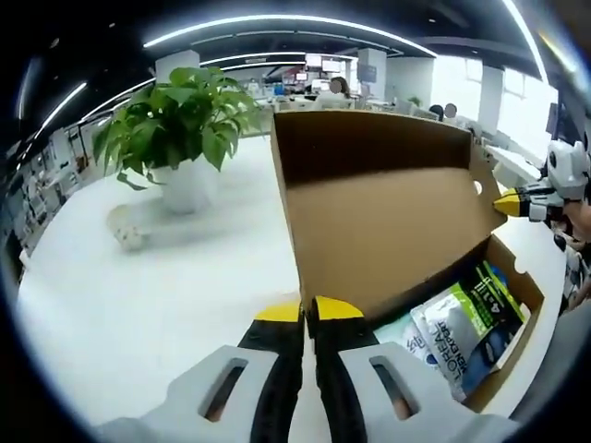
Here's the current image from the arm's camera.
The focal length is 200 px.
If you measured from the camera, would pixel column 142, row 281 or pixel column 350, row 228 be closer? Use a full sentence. Between pixel column 142, row 281 and pixel column 350, row 228, the one closer to the camera is pixel column 350, row 228.
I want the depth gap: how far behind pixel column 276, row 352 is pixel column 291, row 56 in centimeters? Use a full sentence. The front-to-back separation from pixel column 276, row 352 back to pixel column 291, row 56 is 469.0 cm.
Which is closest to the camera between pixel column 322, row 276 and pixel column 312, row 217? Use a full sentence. Out of pixel column 322, row 276 and pixel column 312, row 217, closest to the camera is pixel column 322, row 276.
